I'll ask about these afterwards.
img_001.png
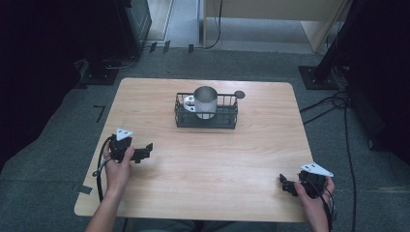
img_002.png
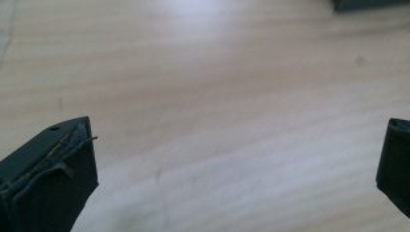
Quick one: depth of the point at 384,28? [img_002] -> 21.3 cm
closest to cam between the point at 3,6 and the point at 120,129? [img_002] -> The point at 120,129
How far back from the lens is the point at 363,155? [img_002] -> 15.8 cm
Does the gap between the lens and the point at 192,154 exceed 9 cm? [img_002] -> Yes
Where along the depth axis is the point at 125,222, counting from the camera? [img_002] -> 13.3 cm
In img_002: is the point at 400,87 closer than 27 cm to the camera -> Yes
